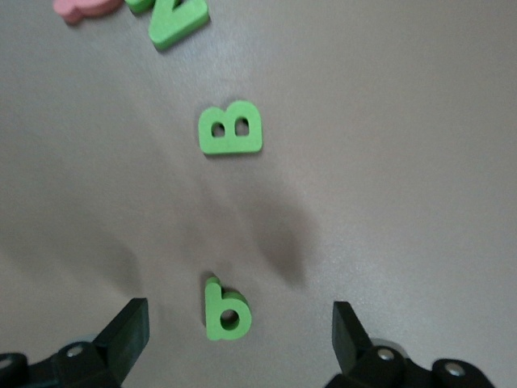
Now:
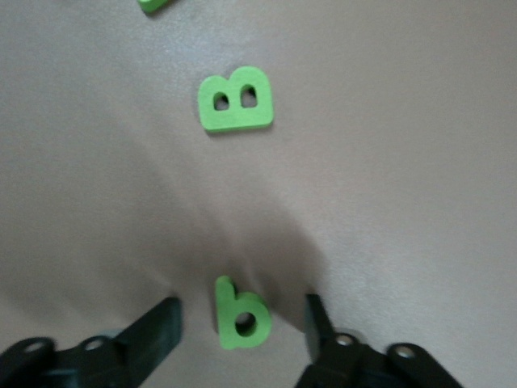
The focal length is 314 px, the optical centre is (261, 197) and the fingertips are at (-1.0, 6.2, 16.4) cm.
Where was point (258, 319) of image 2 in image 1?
[240, 316]
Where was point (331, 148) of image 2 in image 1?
[312, 172]
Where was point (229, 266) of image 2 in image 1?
[217, 267]
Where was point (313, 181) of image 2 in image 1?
[295, 200]
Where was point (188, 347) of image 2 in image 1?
[179, 336]
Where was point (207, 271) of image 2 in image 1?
[198, 271]
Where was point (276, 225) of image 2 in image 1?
[261, 235]
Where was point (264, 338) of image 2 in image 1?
[245, 332]
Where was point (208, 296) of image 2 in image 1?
[198, 292]
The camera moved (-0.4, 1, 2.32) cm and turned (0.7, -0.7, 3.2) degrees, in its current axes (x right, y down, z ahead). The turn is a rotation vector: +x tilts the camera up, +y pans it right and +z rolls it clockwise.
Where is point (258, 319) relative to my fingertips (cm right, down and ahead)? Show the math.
In image 1: (240, 316)
Lens distortion: small
Without the rotation = (240, 316) rotated by (-0.7, 0.7, -3.2) degrees = (251, 321)
Disparity in x = 251 - 258 = -7 px, too small to triangulate
Estimated depth ~ 14.3 cm
Right of the camera = (x - centre x) * depth / focal length = (258 - 261) * 14.3 / 314 = -0.1 cm
Down from the camera = (y - centre y) * depth / focal length = (319 - 197) * 14.3 / 314 = 5.6 cm
Offset = (right, down, depth) - fingertips = (-0.1, 5.6, 14.3) - (-1.0, 6.2, 16.4) = (0.9, -0.6, -2.1) cm
Between the fingers? yes
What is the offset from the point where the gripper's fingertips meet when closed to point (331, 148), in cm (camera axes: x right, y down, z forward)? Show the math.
In image 1: (312, 172)
Lens distortion: small
Without the rotation = (312, 172) rotated by (-0.7, 0.7, -3.2) degrees = (315, 173)
Disparity in y = 173 - 148 = 25 px
Pixels from centre = 173 - 197 = -24 px
Depth = (focal length * move down - pixels from centre * move ahead) / disparity = (314 * 1 - (-24) * 2.32) / 25 = (314 - (-55.68)) / 25 = 369.68 / 25 = 14.8 cm
Right of the camera = (x - centre x) * depth / focal length = (331 - 261) * 14.8 / 314 = 3.3 cm
Down from the camera = (y - centre y) * depth / focal length = (148 - 197) * 14.8 / 314 = -2.3 cm
Offset = (right, down, depth) - fingertips = (3.3, -2.3, 14.8) - (-1.0, 6.2, 16.4) = (4.3, -8.5, -1.6) cm
Between the fingers? no
